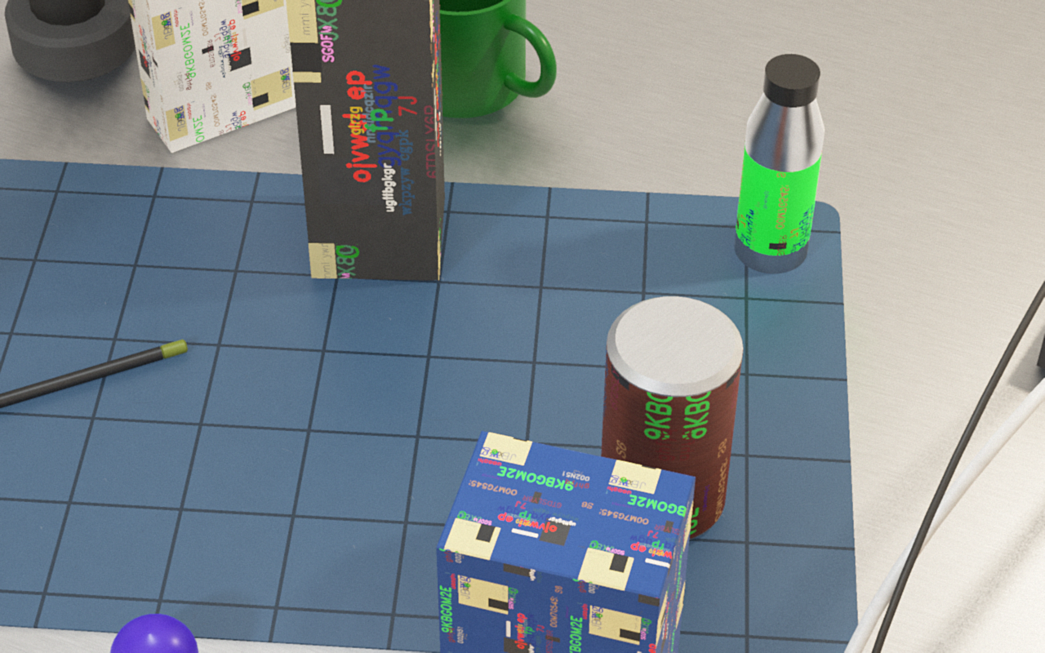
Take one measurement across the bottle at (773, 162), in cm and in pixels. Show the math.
Actual size ≈ 4.2 cm
Edges: (743, 158), (819, 168)
Size in the image = √((819 - 743)² + (168 - 158)²) = 77 px
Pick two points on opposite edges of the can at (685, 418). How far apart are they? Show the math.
Actual size ≈ 6.4 cm
Edges: (604, 409), (733, 424)
Size in the image = √((733 - 604)² + (424 - 409)²) = 130 px
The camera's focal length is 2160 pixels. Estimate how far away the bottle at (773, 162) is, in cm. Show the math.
Distance = focal length · actual size / size in the image = 2160 · 4.2 / 77 = 117.8 cm
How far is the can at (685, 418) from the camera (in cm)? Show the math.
Distance = focal length · actual size / size in the image = 2160 · 6.4 / 130 = 106.3 cm
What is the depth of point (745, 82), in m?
1.368
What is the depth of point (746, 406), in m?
1.177
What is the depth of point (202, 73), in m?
1.290
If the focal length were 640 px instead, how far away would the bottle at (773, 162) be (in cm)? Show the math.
Distance = focal length · actual size / size in the image = 640 · 4.2 / 77 = 34.9 cm
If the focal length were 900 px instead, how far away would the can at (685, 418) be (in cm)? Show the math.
Distance = focal length · actual size / size in the image = 900 · 6.4 / 130 = 44.3 cm
